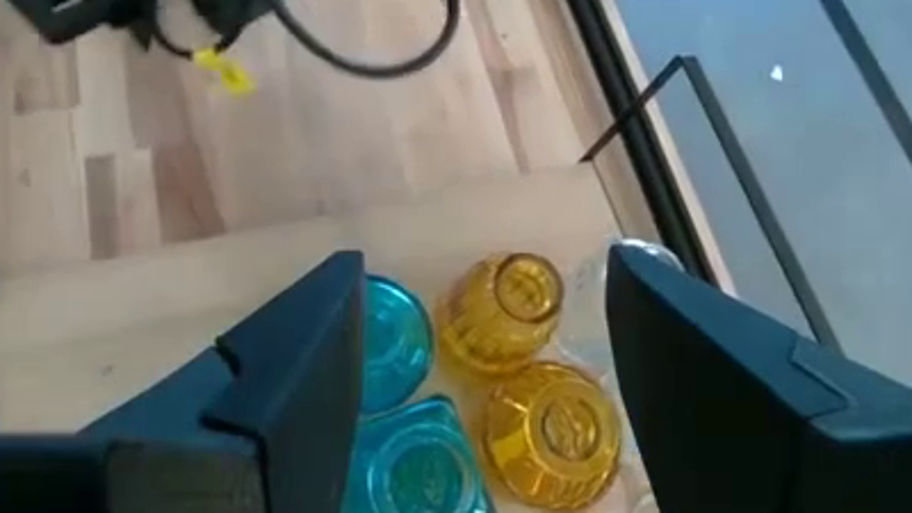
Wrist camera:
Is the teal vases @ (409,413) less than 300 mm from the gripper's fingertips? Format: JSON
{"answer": true}
